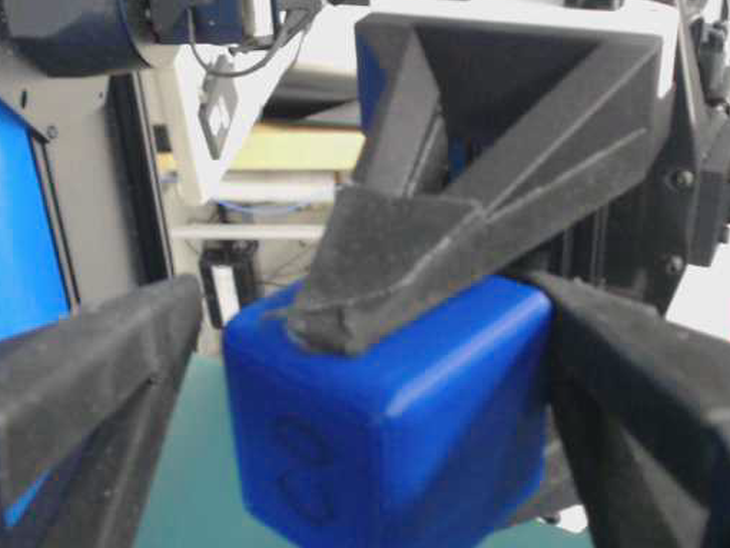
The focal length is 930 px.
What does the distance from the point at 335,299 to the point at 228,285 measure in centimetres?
261.9

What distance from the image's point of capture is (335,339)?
0.15m

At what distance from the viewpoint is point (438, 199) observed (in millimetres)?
147

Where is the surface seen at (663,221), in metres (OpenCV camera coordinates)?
(0.069, -0.012, 0.216)

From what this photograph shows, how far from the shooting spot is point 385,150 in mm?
164

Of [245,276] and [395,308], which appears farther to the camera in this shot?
[245,276]

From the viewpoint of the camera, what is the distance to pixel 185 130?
1008 mm

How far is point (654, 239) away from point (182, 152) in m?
0.86

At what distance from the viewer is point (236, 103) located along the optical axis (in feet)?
3.76

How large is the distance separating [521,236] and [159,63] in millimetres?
487

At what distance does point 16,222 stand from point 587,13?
492mm

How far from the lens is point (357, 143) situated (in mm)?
2406

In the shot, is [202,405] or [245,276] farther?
[245,276]

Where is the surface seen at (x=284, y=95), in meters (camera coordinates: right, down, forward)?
(-0.205, -0.453, 2.360)

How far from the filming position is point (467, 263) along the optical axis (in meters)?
0.14

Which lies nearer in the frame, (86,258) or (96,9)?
(96,9)

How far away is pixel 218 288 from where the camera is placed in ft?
9.00

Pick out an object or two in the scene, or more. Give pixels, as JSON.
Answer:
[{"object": "block", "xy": [394, 439]}]
